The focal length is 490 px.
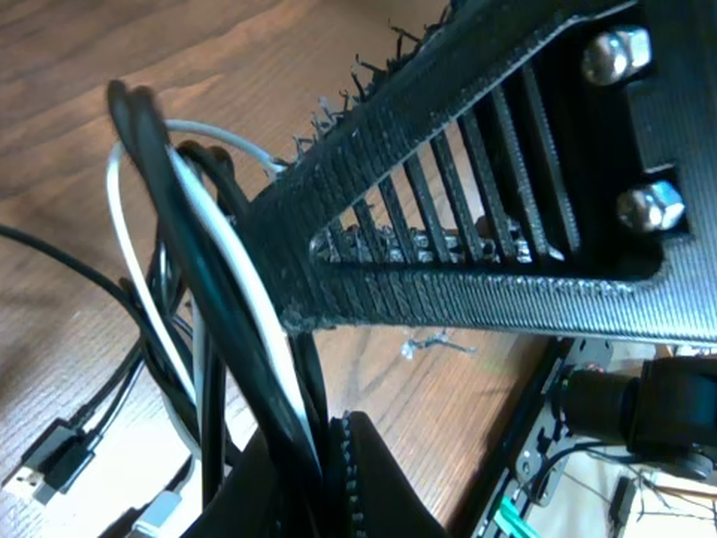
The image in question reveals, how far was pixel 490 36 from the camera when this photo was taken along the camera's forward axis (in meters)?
0.064

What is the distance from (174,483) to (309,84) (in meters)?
0.276

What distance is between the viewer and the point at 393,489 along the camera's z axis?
0.214 ft

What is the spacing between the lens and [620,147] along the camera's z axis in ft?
0.226

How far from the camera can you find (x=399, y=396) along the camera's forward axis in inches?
15.16

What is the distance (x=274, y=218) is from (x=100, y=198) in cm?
21.9

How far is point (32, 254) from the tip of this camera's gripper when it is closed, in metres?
0.211

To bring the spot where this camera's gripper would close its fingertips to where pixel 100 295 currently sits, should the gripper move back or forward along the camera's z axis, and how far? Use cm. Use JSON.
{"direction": "forward", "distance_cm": 15.6}

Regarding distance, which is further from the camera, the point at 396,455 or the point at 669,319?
the point at 396,455

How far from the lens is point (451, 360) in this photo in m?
0.427

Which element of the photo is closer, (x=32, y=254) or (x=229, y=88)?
(x=32, y=254)

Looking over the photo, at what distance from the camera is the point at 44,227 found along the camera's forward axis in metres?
0.235

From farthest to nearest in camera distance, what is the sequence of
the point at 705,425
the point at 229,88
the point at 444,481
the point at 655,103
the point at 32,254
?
the point at 444,481, the point at 705,425, the point at 229,88, the point at 32,254, the point at 655,103

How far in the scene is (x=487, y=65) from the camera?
0.066m

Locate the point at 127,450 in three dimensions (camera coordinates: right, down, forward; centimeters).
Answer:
(-12.7, 10.0, 25.5)

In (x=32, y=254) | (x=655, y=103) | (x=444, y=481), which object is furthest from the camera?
(x=444, y=481)

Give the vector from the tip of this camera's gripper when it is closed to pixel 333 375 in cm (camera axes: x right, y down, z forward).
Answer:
(-1.0, 4.2, 25.1)

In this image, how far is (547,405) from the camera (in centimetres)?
46.2

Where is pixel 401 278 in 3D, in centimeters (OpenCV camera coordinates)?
(0.6, 0.2, 7.6)

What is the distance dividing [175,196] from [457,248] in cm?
4.5

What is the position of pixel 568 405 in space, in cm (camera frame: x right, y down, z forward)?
(18.8, 12.4, 45.2)

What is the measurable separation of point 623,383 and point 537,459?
4.01 inches

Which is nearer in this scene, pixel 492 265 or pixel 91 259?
pixel 492 265

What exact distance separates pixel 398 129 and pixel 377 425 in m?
0.329

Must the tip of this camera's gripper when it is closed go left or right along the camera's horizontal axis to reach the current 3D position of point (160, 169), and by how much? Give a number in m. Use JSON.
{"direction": "left", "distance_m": 0.021}

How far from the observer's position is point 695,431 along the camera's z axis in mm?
360
